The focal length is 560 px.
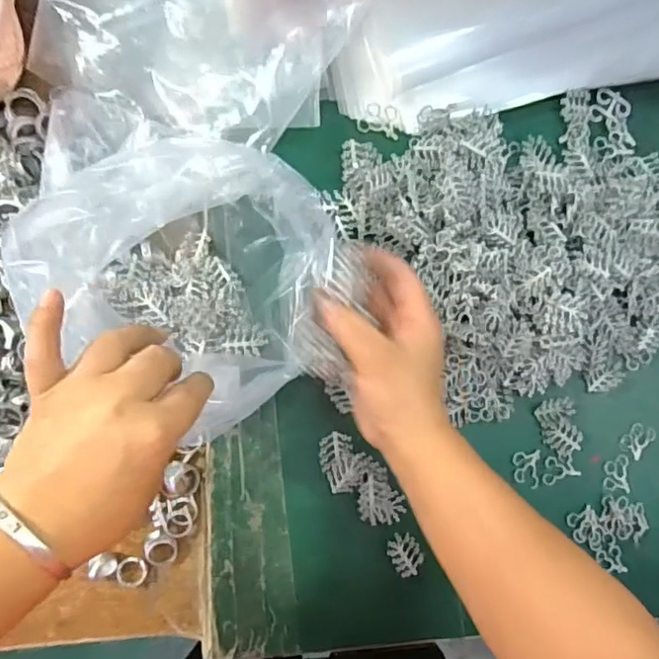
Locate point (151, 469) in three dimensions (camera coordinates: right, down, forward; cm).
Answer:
(-8.7, 7.2, 28.0)

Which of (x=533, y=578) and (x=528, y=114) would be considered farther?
(x=528, y=114)

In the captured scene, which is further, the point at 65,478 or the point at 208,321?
the point at 208,321

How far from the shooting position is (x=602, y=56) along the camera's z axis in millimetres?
510

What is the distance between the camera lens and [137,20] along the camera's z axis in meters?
0.446

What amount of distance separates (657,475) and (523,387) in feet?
0.549

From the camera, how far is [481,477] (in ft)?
1.036

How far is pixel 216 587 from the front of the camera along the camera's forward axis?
1.415 ft

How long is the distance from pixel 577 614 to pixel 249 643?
10.49 inches

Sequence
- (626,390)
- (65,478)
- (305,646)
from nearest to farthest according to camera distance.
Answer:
(65,478) < (305,646) < (626,390)

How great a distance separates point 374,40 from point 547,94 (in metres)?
0.160

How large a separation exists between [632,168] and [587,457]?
272 millimetres

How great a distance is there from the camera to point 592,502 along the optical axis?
1.510ft

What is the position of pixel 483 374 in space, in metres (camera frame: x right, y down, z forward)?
(0.131, 0.040, 0.452)

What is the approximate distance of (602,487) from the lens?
0.462 meters

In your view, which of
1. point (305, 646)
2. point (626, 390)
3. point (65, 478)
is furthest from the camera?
point (626, 390)

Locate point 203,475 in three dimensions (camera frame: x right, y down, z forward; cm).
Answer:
(-9.9, 12.1, 44.8)

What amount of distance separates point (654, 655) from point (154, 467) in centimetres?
27.4

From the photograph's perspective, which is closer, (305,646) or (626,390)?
(305,646)

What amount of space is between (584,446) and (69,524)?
1.332 ft

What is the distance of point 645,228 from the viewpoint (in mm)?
470

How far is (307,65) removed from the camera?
1.474ft

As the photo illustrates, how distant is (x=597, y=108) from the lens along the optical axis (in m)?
0.521
